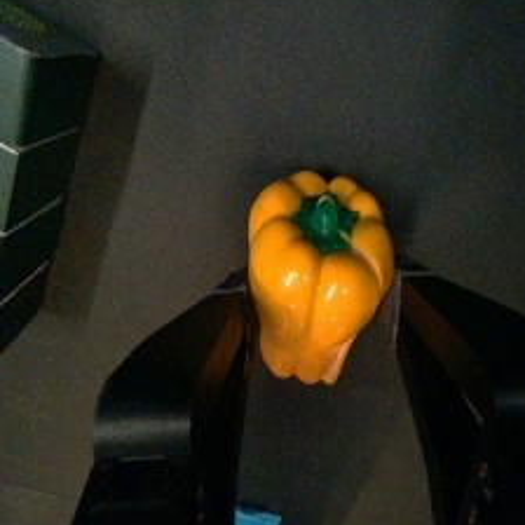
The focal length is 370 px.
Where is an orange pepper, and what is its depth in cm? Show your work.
Location: (322, 266)
Endpoints: (249, 277), (390, 277)
Size in the image = 390 - 249 = 141 px
True size ≈ 4.3 cm
Distance from the camera = focal length × true size / size in the image = 370 × 4.3 / 141 = 11.3 cm
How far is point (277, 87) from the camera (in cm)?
13.1
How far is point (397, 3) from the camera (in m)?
0.126
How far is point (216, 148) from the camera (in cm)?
13.6
